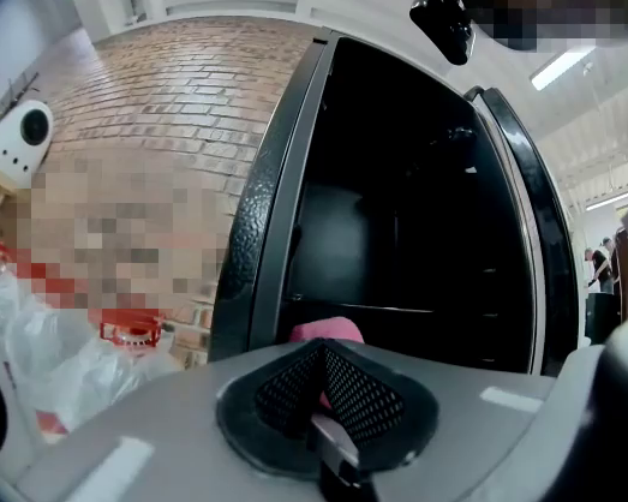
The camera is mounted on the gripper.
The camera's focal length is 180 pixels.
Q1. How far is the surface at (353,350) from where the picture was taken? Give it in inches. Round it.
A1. 3 in

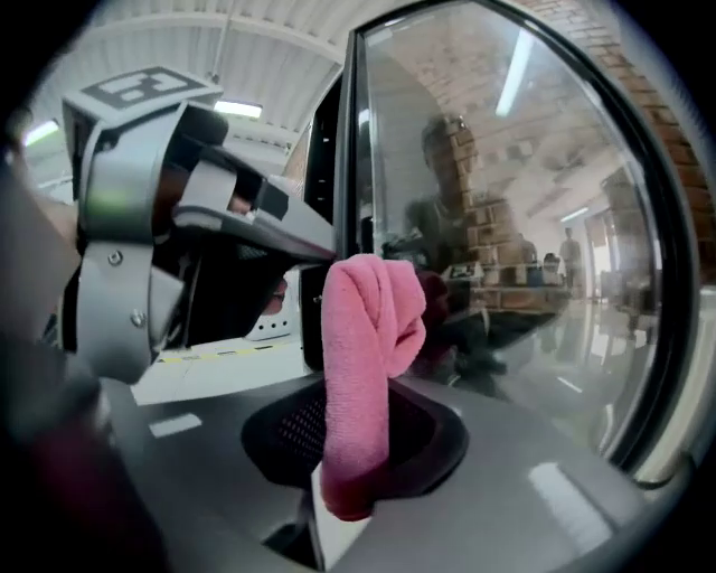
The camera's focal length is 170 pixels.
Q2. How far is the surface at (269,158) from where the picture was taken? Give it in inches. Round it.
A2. 88 in

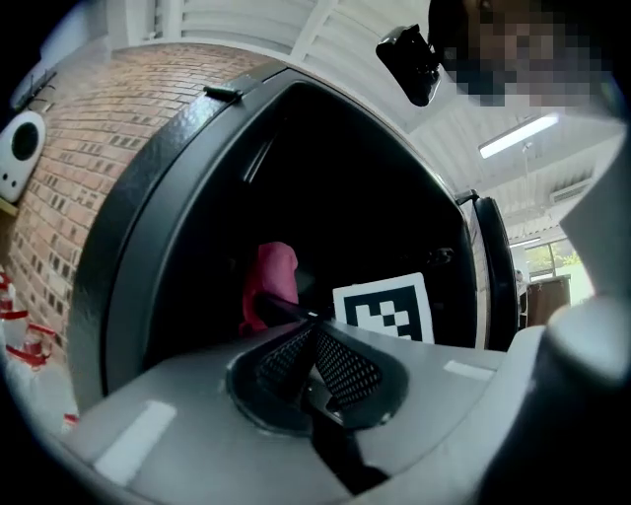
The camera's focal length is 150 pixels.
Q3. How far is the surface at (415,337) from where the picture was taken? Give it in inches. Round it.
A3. 3 in

